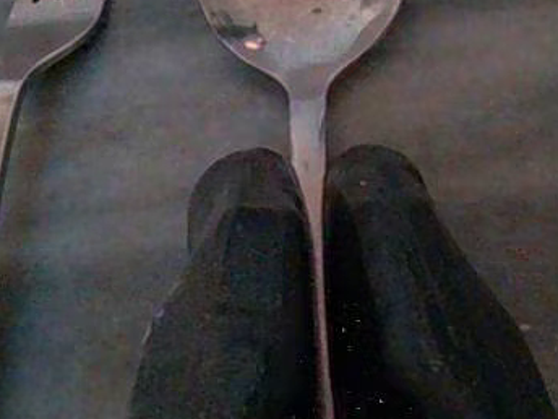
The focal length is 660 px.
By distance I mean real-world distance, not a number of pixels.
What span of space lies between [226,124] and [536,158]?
0.048m

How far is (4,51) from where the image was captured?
123 millimetres

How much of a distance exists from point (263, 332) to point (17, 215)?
6.2 cm

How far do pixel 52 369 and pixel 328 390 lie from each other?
3.8cm

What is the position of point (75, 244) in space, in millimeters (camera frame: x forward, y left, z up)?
(102, 32, -5)

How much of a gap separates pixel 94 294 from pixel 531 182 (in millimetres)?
65

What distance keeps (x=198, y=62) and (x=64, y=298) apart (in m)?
0.046

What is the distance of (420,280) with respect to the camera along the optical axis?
7.2 centimetres

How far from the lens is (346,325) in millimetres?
83

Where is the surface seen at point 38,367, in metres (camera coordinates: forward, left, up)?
(0.094, 0.034, -0.022)

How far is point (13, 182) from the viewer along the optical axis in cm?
11.1

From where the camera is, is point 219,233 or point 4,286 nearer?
point 219,233

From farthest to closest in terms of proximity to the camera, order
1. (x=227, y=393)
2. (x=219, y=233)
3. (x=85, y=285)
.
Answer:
1. (x=85, y=285)
2. (x=219, y=233)
3. (x=227, y=393)

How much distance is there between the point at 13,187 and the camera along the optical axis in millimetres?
110

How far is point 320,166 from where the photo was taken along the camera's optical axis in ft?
0.351

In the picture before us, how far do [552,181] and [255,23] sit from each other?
0.059 meters

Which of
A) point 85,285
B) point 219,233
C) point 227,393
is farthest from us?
point 85,285

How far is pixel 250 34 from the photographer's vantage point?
0.391 ft

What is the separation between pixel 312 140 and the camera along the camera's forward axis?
0.108 metres

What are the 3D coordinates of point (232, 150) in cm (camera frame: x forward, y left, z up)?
(10.4, 0.7, 1.0)

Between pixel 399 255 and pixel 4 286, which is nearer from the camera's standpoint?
pixel 399 255

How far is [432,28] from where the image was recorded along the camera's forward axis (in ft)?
0.353

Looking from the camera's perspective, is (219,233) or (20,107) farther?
(20,107)
